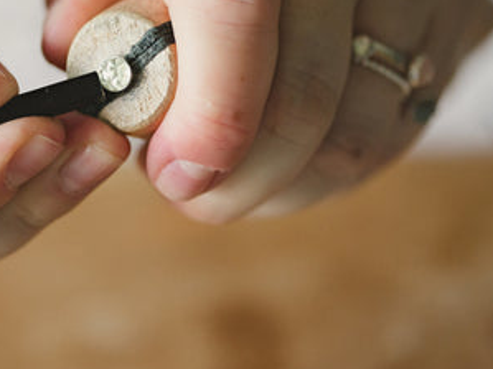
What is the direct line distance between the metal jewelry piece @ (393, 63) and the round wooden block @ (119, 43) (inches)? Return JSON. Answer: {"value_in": 2.6}
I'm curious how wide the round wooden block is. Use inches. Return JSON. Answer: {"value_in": 1.0}
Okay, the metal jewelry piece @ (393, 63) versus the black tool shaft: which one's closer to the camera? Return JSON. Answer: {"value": "black tool shaft"}
